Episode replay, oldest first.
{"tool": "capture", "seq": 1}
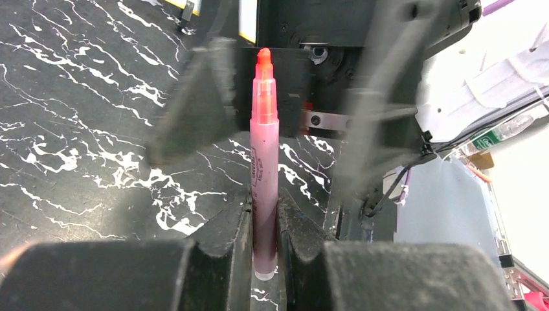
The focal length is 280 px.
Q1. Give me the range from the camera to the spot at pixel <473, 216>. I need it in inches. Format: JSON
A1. {"result_in": 28.4}

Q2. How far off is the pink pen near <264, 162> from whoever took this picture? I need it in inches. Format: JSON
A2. {"result_in": 4.2}

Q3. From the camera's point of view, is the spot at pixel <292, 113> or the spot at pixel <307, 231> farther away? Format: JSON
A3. {"result": "spot at pixel <292, 113>"}

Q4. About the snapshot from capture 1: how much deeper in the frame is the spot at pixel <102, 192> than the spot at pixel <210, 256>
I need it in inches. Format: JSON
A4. {"result_in": 9.4}

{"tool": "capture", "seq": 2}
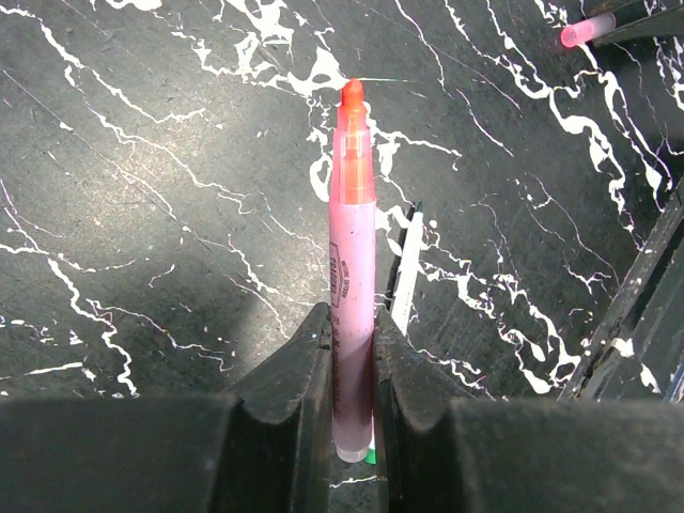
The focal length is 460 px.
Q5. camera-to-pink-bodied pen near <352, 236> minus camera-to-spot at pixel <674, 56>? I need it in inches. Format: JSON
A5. {"result_in": -9.2}

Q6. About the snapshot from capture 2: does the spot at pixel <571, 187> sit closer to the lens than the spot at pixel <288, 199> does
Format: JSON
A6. {"result": false}

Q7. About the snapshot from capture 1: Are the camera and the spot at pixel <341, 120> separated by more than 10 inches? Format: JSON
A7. {"result": false}

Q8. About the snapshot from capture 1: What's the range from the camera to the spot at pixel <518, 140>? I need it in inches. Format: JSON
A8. {"result_in": 94.1}

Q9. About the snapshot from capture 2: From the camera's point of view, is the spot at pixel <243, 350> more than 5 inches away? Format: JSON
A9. {"result": true}

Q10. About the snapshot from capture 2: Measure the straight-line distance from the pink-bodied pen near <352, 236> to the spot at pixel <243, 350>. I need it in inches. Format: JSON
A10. {"result_in": 5.0}

